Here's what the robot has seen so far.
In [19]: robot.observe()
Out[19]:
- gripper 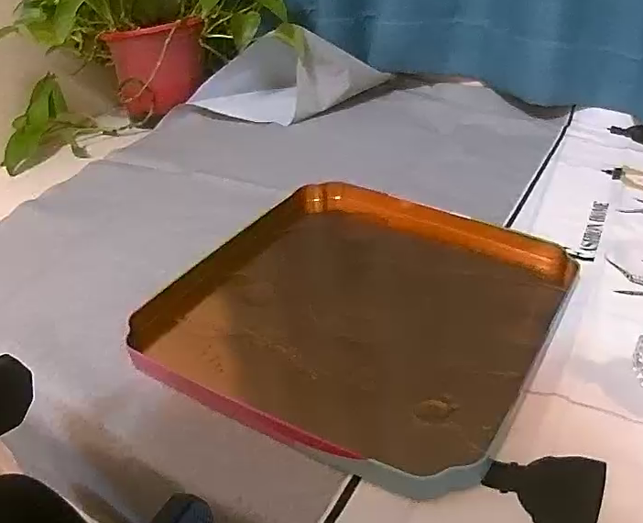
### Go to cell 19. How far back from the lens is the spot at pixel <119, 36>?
687 mm, roughly.

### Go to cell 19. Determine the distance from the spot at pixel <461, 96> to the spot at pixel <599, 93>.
Looks like 205 mm.

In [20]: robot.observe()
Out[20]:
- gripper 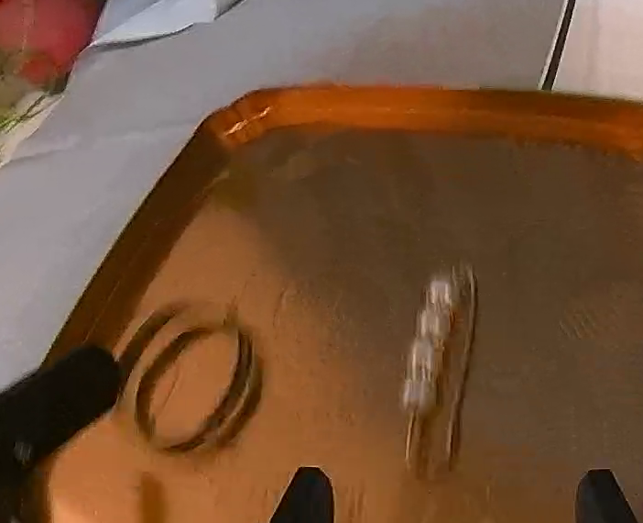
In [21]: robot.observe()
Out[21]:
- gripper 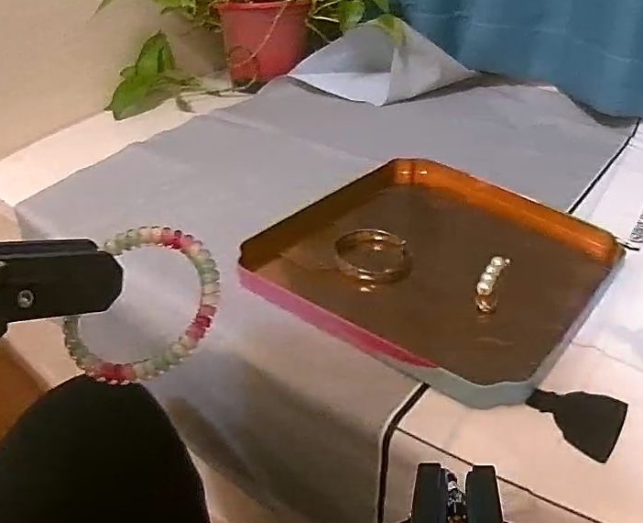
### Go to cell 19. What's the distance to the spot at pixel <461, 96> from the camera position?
That's 802 mm.

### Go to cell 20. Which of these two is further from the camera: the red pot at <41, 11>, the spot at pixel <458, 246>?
I'd go with the red pot at <41, 11>.

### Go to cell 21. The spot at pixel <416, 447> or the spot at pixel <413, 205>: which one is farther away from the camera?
The spot at pixel <413, 205>, by depth.

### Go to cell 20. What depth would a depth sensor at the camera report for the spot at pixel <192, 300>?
The camera is 250 mm from the spot at pixel <192, 300>.

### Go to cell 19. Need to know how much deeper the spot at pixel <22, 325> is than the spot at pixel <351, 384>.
I'd say 79 mm.

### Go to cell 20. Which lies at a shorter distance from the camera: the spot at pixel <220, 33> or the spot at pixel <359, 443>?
The spot at pixel <359, 443> sits closer.

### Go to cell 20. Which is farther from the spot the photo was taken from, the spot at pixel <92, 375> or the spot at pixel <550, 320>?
The spot at pixel <550, 320> is further away.

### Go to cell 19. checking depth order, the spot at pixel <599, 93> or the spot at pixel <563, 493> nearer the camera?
The spot at pixel <563, 493> is closest.

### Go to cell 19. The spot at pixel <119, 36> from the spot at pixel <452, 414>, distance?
652 mm

